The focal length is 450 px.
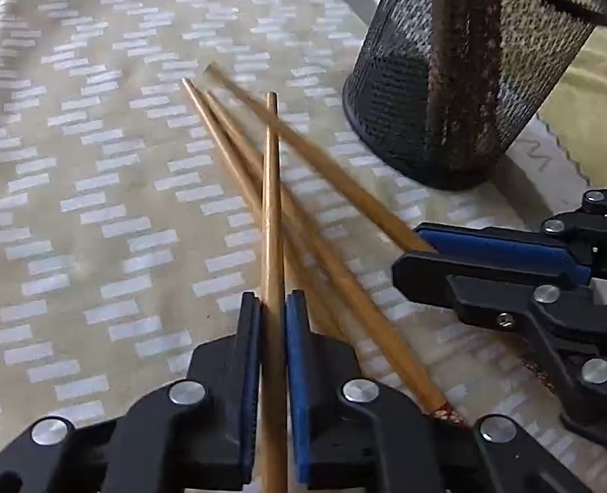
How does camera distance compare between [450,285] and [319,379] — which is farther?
[450,285]

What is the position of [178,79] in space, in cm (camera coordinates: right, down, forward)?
(-5.3, -7.1, 17.8)

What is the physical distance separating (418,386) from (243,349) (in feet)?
0.215

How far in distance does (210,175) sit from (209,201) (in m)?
0.011

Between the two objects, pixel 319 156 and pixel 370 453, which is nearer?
pixel 370 453

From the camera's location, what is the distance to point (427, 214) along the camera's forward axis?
0.173 m

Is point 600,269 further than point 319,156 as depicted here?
No

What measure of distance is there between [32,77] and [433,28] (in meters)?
0.165

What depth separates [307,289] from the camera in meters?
0.143

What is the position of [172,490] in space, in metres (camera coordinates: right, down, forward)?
(-0.020, 0.041, 0.063)

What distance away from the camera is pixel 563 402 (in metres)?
0.087

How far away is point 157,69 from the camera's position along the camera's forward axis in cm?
17.7

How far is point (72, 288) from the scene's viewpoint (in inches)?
4.94

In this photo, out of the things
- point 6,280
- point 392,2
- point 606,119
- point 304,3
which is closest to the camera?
point 6,280

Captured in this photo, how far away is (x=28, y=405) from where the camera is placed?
4.13 inches

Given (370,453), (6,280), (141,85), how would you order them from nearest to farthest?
(370,453) < (6,280) < (141,85)

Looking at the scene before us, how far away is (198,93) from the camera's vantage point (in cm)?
17.5

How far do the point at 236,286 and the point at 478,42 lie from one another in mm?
111

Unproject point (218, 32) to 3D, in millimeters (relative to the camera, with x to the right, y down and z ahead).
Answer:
(-41, -104, 198)

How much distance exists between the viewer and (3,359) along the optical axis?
10.8 cm

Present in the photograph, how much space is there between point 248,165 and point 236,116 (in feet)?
0.088

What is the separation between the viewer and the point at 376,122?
175mm

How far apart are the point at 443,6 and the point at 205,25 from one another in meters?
0.125
